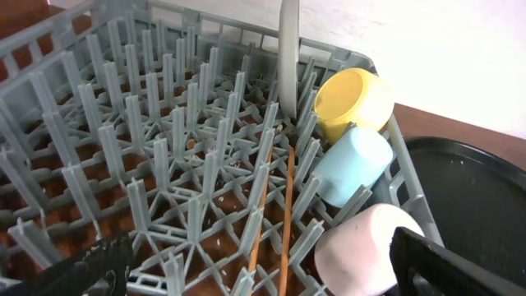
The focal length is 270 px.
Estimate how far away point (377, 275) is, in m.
0.217
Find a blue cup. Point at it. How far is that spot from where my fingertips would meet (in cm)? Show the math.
Where the fingertips would meet: at (261, 243), depth ≈ 9.5 cm
Blue cup: at (353, 164), depth ≈ 29.2 cm
Ahead = object depth − fingertip depth = 29.2 − 9.5 = 19.7 cm
Right of the fingertips ≈ 9.9 cm
Down from the fingertips ≈ -1.7 cm
Total distance = √(ahead² + right² + down²) = √(19.7² + 9.9² + (-1.7)²) = 22.1 cm
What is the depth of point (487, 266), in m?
0.340
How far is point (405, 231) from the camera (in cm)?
8.7
